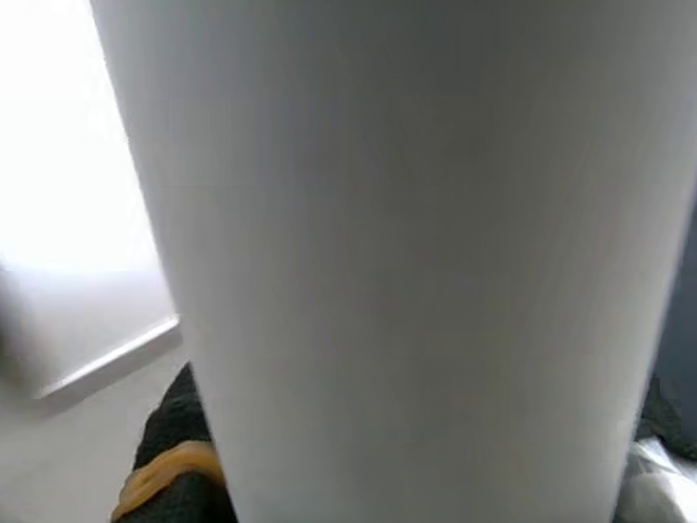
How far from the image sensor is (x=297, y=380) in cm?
5.2

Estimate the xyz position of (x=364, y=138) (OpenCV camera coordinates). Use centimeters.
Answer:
(0.1, -0.9, 4.0)

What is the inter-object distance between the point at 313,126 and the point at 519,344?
0.03m

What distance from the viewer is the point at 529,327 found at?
0.05 meters

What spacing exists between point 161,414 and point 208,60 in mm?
47

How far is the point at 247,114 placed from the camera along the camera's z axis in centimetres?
4.1

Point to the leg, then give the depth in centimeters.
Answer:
(420, 235), 4.3 centimeters

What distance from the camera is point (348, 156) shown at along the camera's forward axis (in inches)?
1.60

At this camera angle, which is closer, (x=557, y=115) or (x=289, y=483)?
(x=557, y=115)

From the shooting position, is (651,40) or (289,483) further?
(289,483)

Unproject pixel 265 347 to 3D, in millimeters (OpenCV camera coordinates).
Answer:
(-8, 8, 51)

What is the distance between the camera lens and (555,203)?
42 millimetres

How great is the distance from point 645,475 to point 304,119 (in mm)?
58

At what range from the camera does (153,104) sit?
0.04m

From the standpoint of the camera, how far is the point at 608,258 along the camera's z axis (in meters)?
0.05

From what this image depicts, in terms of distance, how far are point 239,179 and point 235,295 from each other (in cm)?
1.1

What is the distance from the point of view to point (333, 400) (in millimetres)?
52
